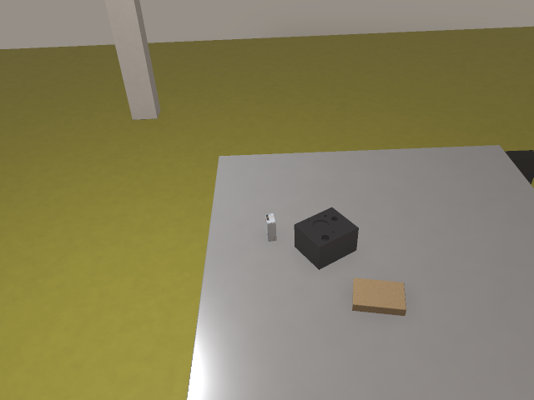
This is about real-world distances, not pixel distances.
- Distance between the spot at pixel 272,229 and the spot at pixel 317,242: 5.4 inches
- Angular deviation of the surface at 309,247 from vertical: 0 deg
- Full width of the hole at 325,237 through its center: 0.8 inches
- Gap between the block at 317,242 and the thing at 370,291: 3.1 inches
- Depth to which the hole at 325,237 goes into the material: 0.5 inches
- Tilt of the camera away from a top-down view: 53 deg
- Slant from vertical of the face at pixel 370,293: 90 deg
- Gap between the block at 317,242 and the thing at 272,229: 1.9 inches
